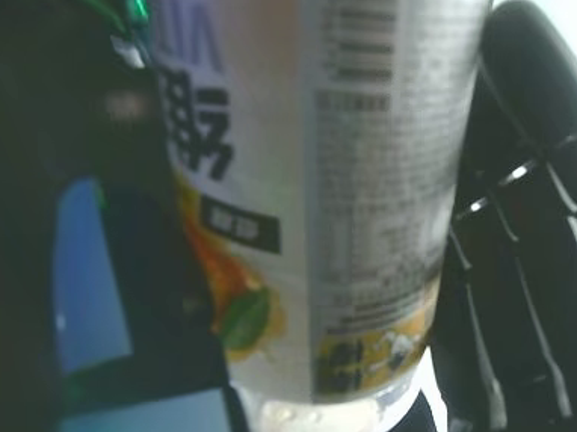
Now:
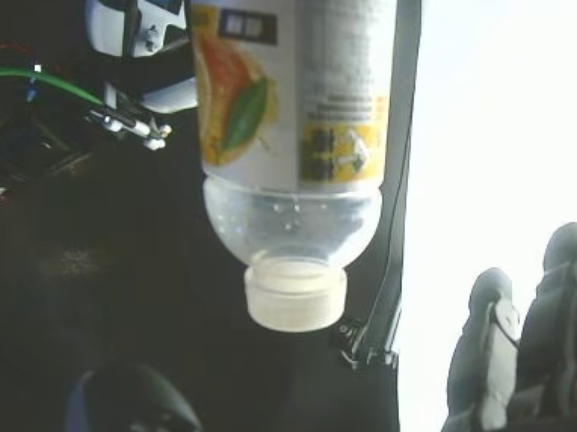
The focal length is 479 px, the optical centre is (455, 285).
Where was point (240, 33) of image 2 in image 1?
moved
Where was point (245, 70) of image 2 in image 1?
moved
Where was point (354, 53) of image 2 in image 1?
moved
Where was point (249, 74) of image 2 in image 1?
moved
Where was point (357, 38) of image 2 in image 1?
moved
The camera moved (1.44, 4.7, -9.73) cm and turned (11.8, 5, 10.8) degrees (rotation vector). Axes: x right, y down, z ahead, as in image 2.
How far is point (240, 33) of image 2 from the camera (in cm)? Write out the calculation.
Same point in image 1: it moved, so can't triangulate
Estimated depth ≈ 12.2 cm
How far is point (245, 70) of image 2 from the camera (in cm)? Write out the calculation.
Same point in image 1: it moved, so can't triangulate
Estimated depth ≈ 12.7 cm
